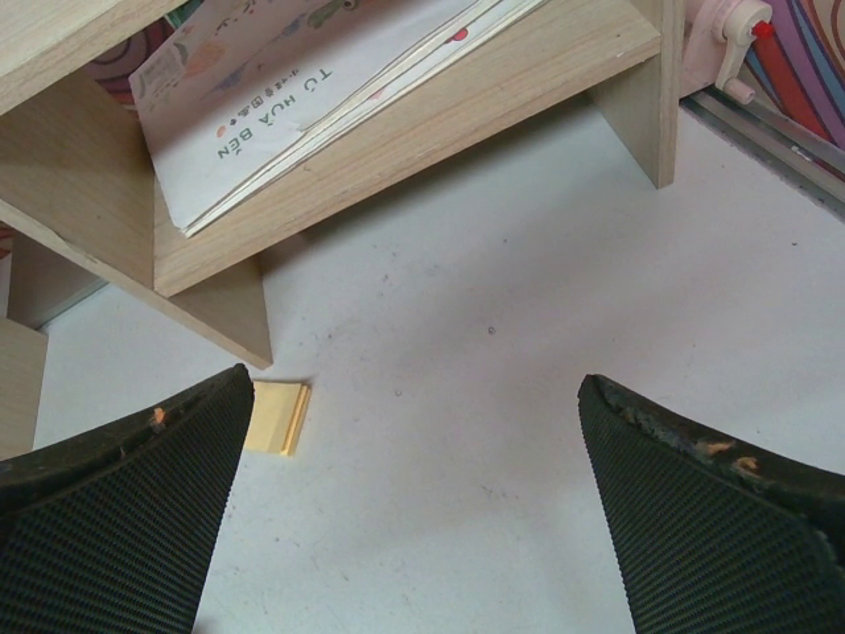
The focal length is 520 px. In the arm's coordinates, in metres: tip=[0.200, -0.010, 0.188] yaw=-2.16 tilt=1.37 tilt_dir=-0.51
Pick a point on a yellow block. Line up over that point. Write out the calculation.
Yellow block: pixel (280, 406)
Where the gripper would land: (530, 492)
Offset right in the image ≈ -0.175 m
Offset up in the image ≈ 0.068 m
Image right, in the arm's axes = (cos(yaw), sin(yaw)) = (cos(-2.16), sin(-2.16)) = (-0.556, -0.831)
Image up, in the arm's axes = (-sin(yaw), cos(yaw)) = (0.831, -0.556)
Move = offset right × image right + offset up × image up = -0.175 × (-0.556, -0.831) + 0.068 × (0.831, -0.556) = (0.154, 0.108) m
New position = tip + move = (0.200, -0.010) + (0.154, 0.108) = (0.354, 0.098) m
Distance to move = √(0.154² + 0.108²) = 0.188 m
Already lined up (within 0.02 m)? 0.188 ≥ 0.02, so no
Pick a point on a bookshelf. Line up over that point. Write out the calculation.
Bookshelf: pixel (77, 178)
Where the gripper would land: (530, 492)
Offset right in the image ≈ -0.206 m
Offset up in the image ≈ 0.148 m
Image right, in the arm's axes = (cos(yaw), sin(yaw)) = (cos(-2.16), sin(-2.16)) = (-0.556, -0.831)
Image up, in the arm's axes = (-sin(yaw), cos(yaw)) = (0.831, -0.556)
Move = offset right × image right + offset up × image up = -0.206 × (-0.556, -0.831) + 0.148 × (0.831, -0.556) = (0.238, 0.089) m
New position = tip + move = (0.200, -0.010) + (0.238, 0.089) = (0.438, 0.079) m
Distance to move = √(0.238² + 0.089²) = 0.254 m
Already lined up (within 0.02 m)? 0.254 ≥ 0.02, so no
